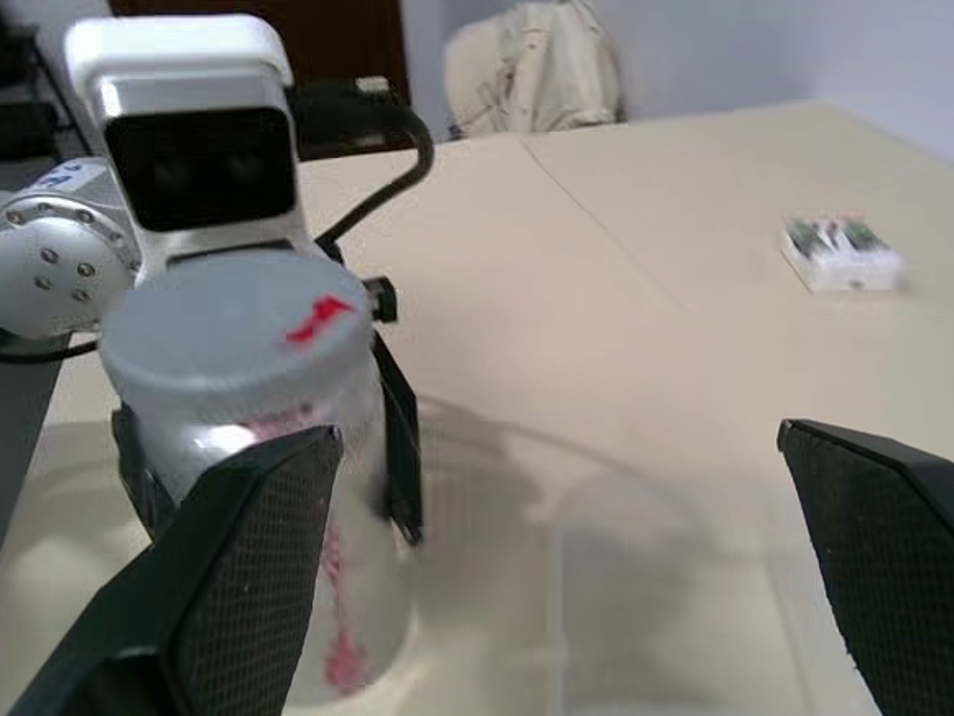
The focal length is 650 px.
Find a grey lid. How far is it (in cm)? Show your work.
Position in the image: (250, 333)
Endpoints: (103, 356), (369, 314)
Size in the image = √((369 - 103)² + (356 - 314)²) = 269 px
Actual size ≈ 4.8 cm
Depth = focal length × actual size / size in the image = 650 × 4.8 / 269 = 11.6 cm
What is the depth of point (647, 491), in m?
0.32
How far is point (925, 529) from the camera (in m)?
0.07
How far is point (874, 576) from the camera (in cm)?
7.7
